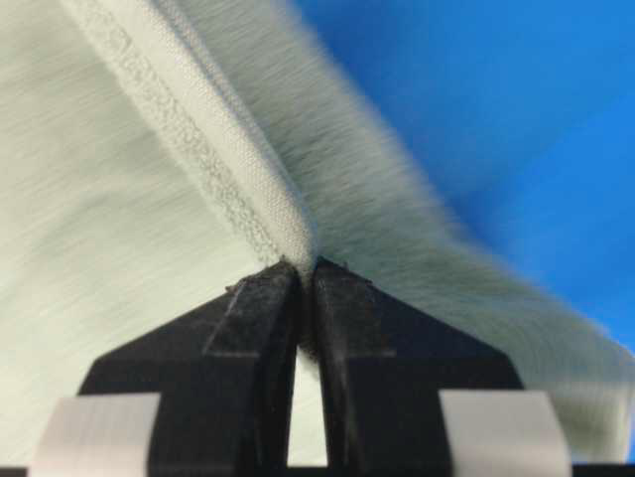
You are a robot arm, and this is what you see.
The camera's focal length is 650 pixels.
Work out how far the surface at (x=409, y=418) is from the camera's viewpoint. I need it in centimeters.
7.8 centimetres
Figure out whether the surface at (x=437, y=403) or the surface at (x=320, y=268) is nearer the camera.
The surface at (x=437, y=403)
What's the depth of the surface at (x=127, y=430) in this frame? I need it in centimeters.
7.7 centimetres
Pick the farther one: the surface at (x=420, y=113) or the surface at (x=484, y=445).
The surface at (x=420, y=113)
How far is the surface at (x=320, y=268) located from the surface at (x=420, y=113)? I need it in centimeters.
8.6 centimetres
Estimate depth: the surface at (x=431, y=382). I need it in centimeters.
8.2 centimetres
